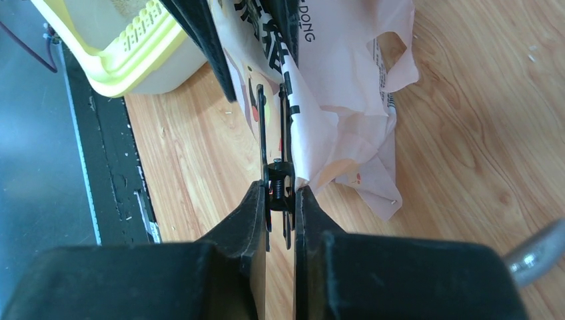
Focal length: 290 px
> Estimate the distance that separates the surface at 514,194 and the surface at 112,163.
approximately 49.8 centimeters
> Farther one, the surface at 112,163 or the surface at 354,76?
the surface at 112,163
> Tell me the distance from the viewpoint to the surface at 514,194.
approximately 22.0 centimeters
